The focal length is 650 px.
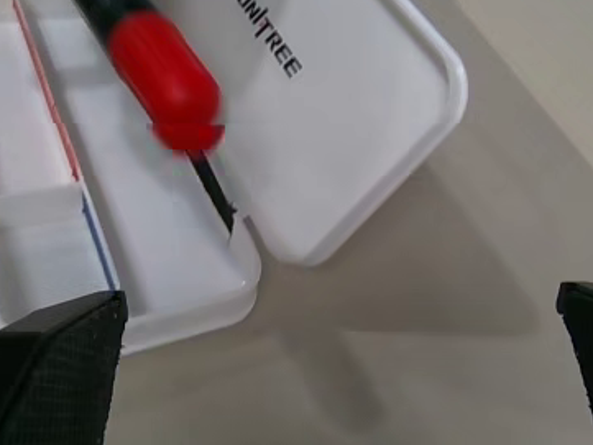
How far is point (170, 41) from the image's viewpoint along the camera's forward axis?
20.5 centimetres

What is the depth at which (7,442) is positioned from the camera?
0.061 meters

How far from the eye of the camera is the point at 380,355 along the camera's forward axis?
0.226m

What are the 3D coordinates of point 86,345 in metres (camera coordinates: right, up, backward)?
(-0.028, -0.016, -0.085)

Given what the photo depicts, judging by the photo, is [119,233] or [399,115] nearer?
[399,115]

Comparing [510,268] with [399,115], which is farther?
[510,268]

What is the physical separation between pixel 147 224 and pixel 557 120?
223mm

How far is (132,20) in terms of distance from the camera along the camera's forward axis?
0.680ft

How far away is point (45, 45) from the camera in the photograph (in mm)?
301

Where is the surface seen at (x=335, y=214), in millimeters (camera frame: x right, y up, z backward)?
(12, 2, -194)

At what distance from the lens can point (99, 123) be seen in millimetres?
279

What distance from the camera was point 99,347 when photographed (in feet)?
0.296

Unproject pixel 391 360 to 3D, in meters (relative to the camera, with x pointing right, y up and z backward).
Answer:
(0.033, -0.048, -0.225)

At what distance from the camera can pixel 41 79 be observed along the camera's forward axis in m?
0.273

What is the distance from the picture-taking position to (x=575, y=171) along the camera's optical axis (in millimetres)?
315

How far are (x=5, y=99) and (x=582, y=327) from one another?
249 mm

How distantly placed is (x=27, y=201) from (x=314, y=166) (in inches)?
4.02

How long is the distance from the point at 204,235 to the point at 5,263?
7.1cm

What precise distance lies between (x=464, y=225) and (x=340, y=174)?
0.327ft

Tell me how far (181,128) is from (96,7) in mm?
52
